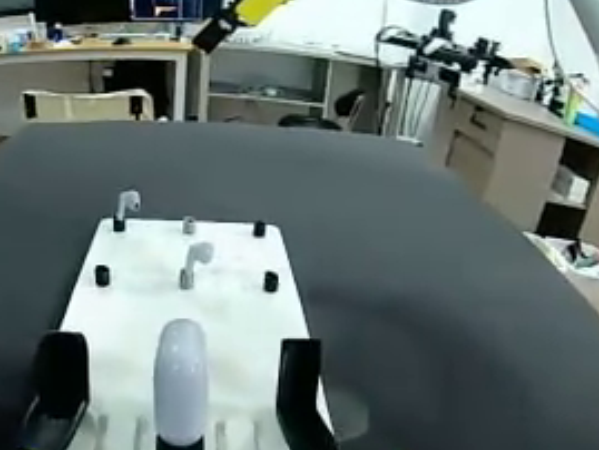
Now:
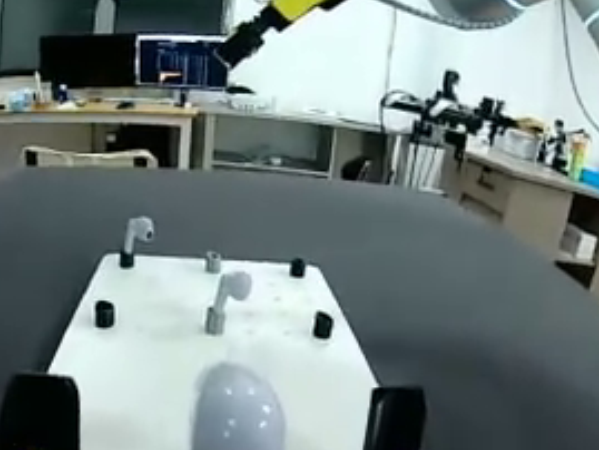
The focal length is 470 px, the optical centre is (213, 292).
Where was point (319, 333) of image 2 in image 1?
[267, 287]
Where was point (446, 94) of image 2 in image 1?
[441, 33]
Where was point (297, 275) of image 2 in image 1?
[258, 235]
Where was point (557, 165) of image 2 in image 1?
[554, 107]
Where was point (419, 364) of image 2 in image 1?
[351, 315]
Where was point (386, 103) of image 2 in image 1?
[382, 38]
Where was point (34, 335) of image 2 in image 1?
[46, 295]
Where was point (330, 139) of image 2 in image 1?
[326, 71]
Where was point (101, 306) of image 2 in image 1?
[99, 269]
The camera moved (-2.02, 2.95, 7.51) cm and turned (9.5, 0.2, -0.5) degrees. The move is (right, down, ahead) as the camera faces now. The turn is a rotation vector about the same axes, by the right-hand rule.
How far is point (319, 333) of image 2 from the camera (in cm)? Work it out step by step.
In image 1: (267, 287)
Lens distortion: small
Corrected for the turn = (267, 287) rotated by (-9.5, -0.2, 0.5) degrees = (266, 366)
Disparity in x = 266 - 319 = -53 px
Pixels from centre = 266 - 213 = 53 px
Depth = (focal length * move right - pixels from centre * move ahead) / disparity = (470 * (-2.02) - 53 * 7.51) / (-53) = (-949.4 - 398.03) / (-53) = -1347.43 / (-53) = 25.4 cm
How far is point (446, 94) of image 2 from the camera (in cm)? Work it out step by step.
In image 1: (441, 33)
Lens distortion: too large to triangulate
Estimated depth ~ 190.8 cm
